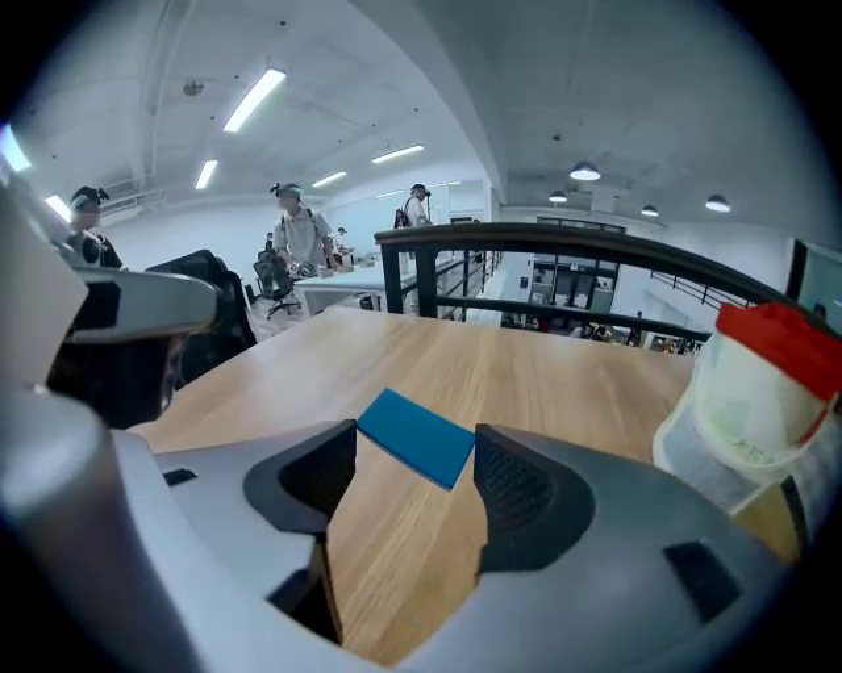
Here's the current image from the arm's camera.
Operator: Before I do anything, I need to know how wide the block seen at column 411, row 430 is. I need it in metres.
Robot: roughly 0.030m
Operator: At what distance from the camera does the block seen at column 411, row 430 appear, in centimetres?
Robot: Approximately 9.6cm.
